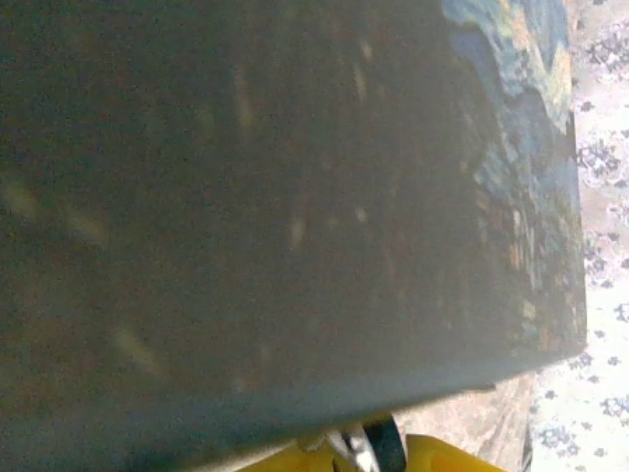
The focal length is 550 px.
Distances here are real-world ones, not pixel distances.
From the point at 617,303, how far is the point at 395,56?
633 millimetres

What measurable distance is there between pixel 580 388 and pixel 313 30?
2.251 feet

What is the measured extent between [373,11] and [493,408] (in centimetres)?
45.5

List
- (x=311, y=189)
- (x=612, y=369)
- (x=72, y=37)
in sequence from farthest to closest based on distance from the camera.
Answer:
1. (x=612, y=369)
2. (x=311, y=189)
3. (x=72, y=37)

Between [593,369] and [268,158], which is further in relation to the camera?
[593,369]

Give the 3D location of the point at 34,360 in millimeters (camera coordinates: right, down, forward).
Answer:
(-20, 9, 40)

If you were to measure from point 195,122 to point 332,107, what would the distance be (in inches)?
0.90

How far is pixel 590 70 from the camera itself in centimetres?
61.1

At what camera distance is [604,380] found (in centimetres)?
61.8

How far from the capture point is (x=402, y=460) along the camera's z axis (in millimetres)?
76

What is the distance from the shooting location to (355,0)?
7.2 centimetres

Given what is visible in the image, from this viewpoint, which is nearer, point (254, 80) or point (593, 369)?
point (254, 80)

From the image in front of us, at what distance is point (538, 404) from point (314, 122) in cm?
69.7

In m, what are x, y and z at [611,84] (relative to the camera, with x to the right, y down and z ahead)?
(0.334, -0.171, 0.600)

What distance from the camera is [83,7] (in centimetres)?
4.3

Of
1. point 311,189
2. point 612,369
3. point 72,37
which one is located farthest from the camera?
point 612,369

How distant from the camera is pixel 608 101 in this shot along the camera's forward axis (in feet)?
1.975

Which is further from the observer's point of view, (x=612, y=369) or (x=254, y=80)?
(x=612, y=369)

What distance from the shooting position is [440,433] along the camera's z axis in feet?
1.160

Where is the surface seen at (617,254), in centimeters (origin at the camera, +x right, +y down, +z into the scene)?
(34.8, 2.0, 60.4)

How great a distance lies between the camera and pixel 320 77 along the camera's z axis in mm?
67

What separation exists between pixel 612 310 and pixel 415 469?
63.2 centimetres

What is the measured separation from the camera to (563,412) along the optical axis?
0.645 metres
